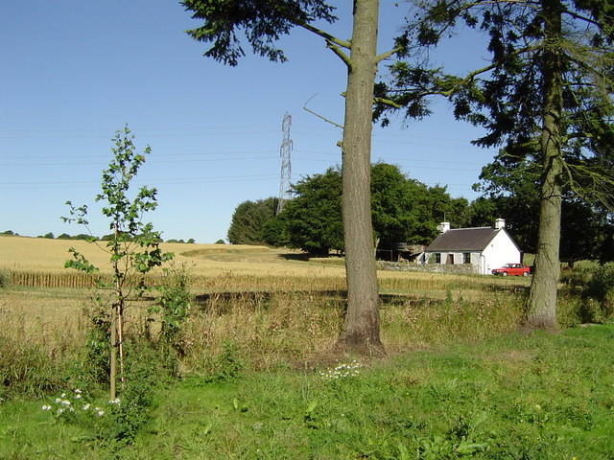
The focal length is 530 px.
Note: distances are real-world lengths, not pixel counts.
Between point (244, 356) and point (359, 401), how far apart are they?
97.3 inches

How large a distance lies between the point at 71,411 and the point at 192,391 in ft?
5.07

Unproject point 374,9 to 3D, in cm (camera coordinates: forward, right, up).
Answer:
(929, 119, 389)

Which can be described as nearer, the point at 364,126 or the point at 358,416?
the point at 358,416

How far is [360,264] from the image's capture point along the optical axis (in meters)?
8.88

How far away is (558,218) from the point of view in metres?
12.9

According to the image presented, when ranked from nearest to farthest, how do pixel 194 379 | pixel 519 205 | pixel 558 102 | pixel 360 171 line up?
pixel 194 379
pixel 360 171
pixel 558 102
pixel 519 205

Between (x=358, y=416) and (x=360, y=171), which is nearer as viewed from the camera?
(x=358, y=416)

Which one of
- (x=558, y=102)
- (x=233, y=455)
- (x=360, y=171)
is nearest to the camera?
(x=233, y=455)

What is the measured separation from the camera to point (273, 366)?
25.3ft

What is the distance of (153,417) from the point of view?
5246 millimetres

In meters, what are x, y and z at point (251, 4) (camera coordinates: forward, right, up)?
(9.92, -1.04, 4.25)

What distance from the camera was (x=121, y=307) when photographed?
252 inches

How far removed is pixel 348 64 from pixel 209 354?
17.6 ft

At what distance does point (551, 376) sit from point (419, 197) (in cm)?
7019

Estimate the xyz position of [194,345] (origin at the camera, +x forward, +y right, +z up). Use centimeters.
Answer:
(775, -166, -170)

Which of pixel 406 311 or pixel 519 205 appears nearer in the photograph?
pixel 406 311

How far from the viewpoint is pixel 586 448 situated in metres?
4.76

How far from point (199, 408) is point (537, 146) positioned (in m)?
12.0

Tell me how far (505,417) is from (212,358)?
152 inches

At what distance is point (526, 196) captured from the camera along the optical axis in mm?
48875

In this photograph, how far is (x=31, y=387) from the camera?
239 inches

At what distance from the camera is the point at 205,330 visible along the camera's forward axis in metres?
7.92
